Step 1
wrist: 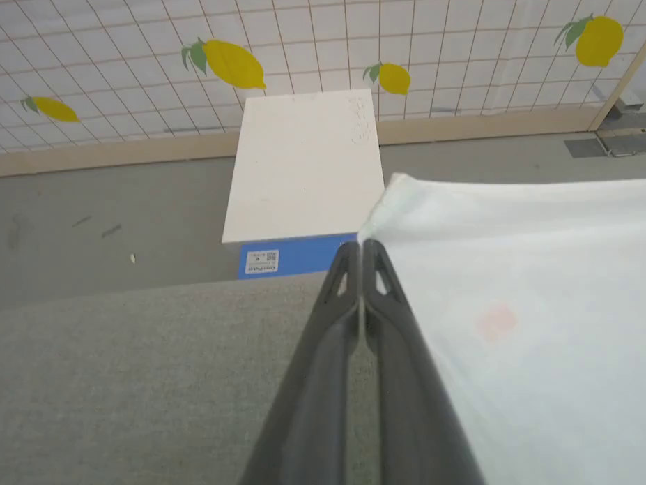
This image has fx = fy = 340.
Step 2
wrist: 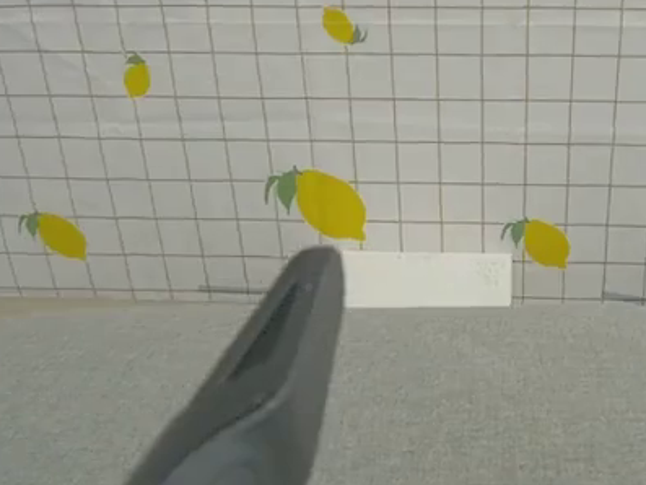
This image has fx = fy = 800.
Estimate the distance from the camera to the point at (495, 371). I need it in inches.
15.1 inches.
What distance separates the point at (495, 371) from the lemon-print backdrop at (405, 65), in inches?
22.6 inches.
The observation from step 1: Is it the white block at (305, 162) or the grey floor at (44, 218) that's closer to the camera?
The white block.
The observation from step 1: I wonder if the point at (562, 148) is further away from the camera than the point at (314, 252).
Yes.
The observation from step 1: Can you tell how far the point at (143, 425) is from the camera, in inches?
6.2 inches.
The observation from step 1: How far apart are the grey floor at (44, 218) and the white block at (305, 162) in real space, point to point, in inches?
23.2 inches.
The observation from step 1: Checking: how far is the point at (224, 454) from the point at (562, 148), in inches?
31.3 inches.
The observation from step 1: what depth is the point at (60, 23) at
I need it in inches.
19.4 inches.
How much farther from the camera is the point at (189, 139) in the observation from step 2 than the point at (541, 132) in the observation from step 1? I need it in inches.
12.3 inches.
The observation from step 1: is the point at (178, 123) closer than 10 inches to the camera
No.
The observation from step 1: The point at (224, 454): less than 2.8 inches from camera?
No.
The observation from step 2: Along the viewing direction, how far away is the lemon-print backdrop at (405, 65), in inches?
35.2 inches.
